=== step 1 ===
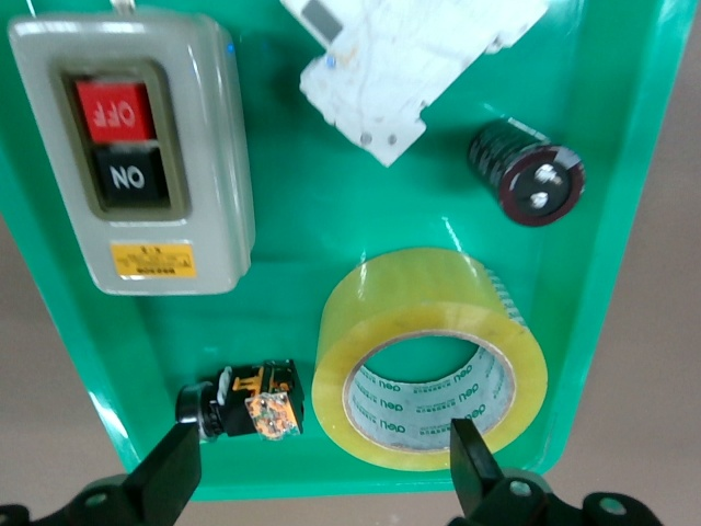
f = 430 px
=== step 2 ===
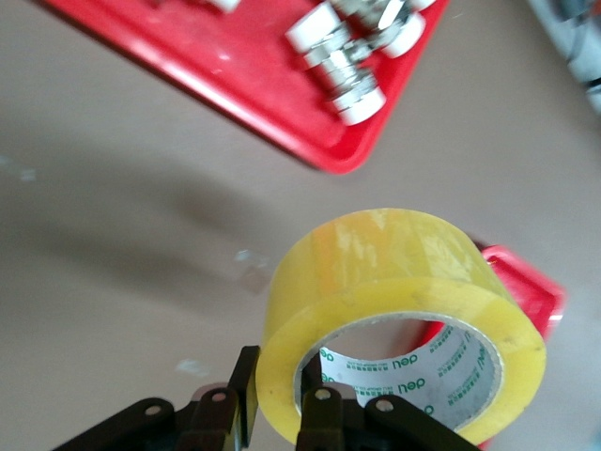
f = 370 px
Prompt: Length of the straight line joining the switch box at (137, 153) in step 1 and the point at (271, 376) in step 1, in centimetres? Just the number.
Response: 14.5

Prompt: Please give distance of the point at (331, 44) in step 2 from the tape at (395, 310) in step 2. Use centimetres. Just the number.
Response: 27.5

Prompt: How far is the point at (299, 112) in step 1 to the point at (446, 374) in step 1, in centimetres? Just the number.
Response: 17.2

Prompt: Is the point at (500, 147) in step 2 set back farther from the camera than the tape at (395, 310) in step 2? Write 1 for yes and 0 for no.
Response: 1

